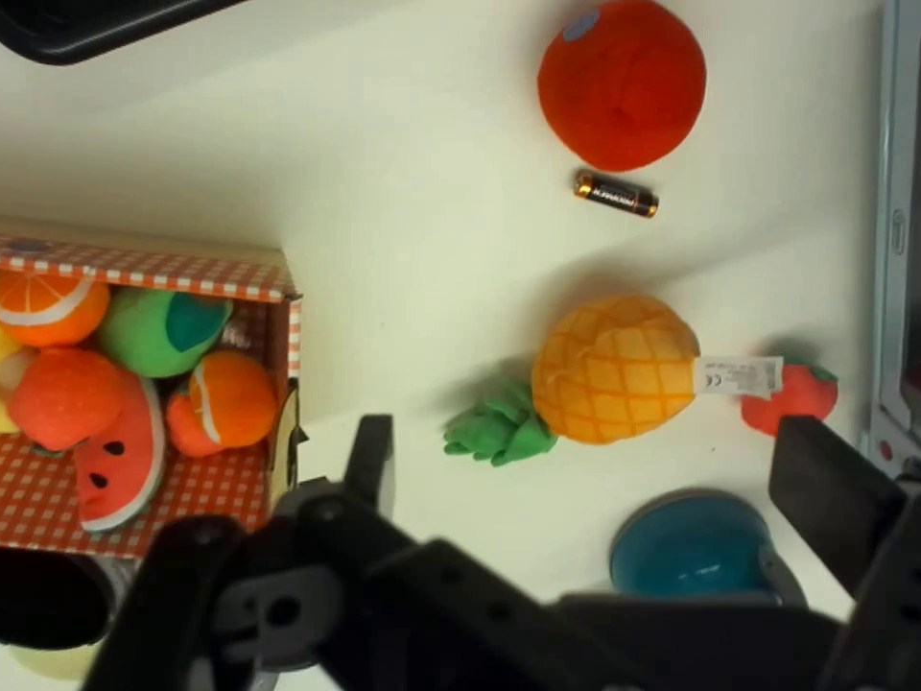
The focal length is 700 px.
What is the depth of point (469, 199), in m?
0.42
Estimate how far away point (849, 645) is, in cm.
7.7
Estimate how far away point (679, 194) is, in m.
0.43
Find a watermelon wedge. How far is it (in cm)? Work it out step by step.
Location: (119, 470)
Endpoints: (79, 521), (159, 406)
Apparent size = √((159 − 79)² + (521 − 406)²) = 140 px
Real size ≈ 7.8 cm
Depth = focal length × real size ÷ apparent size = 700 × 7.8 ÷ 140 = 39.0 cm
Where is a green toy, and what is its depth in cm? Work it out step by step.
Location: (143, 327)
Endpoints: (101, 325), (215, 343)
Apparent size = √((215 − 101)² + (343 − 325)²) = 115 px
Real size ≈ 6.1 cm
Depth = focal length × real size ÷ apparent size = 700 × 6.1 ÷ 115 = 37.1 cm
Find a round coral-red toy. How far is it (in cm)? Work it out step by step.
Location: (64, 389)
Endpoints: (41, 445), (100, 353)
Apparent size = √((100 − 41)² + (445 − 353)²) = 109 px
Real size ≈ 5.6 cm
Depth = focal length × real size ÷ apparent size = 700 × 5.6 ÷ 109 = 36.0 cm
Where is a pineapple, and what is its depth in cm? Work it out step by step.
Location: (613, 369)
Endpoints: (532, 369), (694, 369)
Apparent size = 694 − 532 = 162 px
Real size ≈ 9.2 cm
Depth = focal length × real size ÷ apparent size = 700 × 9.2 ÷ 162 = 39.8 cm
